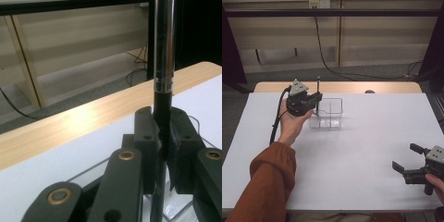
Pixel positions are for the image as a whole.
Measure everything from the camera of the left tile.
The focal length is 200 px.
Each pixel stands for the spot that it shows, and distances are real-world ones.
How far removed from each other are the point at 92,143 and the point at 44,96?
1429mm

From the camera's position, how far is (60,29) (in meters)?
1.317

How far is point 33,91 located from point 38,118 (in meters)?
0.187

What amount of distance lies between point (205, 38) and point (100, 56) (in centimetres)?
78.8

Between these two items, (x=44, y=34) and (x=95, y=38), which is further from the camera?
(x=95, y=38)

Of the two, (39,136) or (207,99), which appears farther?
(207,99)

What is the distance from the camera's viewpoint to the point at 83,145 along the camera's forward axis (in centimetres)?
29.3

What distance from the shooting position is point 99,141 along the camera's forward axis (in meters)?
0.300

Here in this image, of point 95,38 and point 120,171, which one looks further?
point 95,38

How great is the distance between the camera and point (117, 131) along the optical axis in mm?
313

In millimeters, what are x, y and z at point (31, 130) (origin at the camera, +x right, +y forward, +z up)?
(-131, 358, -33)

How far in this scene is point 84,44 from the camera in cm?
146.6

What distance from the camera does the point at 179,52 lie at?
1.390 meters

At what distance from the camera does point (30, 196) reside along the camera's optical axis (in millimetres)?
237

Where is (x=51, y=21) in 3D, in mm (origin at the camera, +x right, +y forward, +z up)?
(-352, 1263, 536)

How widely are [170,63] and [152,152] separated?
1.45 inches

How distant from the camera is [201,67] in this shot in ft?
1.755
